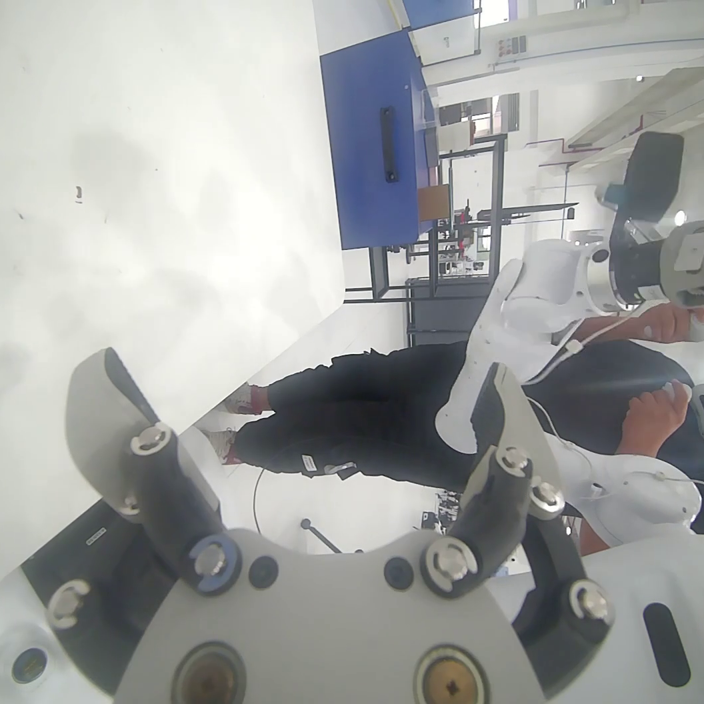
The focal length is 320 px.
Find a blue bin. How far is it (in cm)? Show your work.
Pixel: (372, 167)
Edges: (371, 39), (395, 244)
Size in the image = √((395 − 371)² + (244 − 39)²) = 206 px
Physical size ≈ 40.4 cm
Distance from the camera = focal length × physical size ÷ size in the image = 320 × 40.4 ÷ 206 = 62.8 cm
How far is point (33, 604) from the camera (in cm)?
42.7
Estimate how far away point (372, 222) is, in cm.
72.0
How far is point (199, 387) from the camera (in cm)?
32.3
